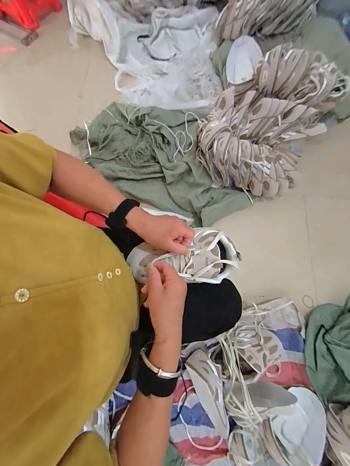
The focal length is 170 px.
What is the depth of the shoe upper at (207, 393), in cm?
58.8
